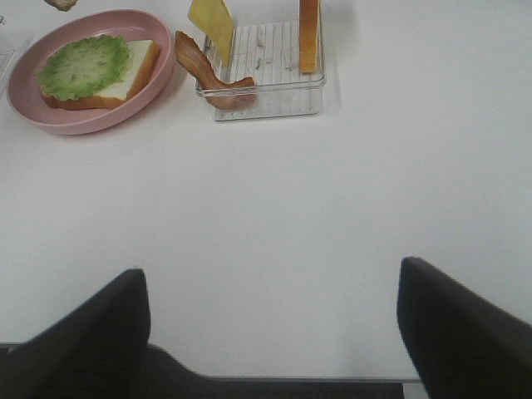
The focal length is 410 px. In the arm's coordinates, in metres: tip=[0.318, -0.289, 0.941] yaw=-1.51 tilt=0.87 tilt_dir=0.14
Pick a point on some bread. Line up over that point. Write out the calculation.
Bread: pixel (115, 95)
Spot straight below the gripper: (283, 365)
Offset right in the picture ≈ -0.183 m
Offset up in the picture ≈ 0.285 m
Picture right, in the arm's axes = (cos(yaw), sin(yaw)) = (cos(-1.51), sin(-1.51)) = (0.061, -0.998)
Picture up, in the arm's axes = (-sin(yaw), cos(yaw)) = (0.998, 0.061)
Move = offset right * picture right + offset up * picture up = -0.183 * (0.061, -0.998) + 0.285 * (0.998, 0.061) = (0.273, 0.200) m
New position = tip + move = (0.318, -0.289) + (0.273, 0.200) = (0.591, -0.089) m
Distance to move = sqrt(0.273^2 + 0.200^2) = 0.338 m
Already lined up (within 0.02 m)? 0.338 >= 0.02, so no
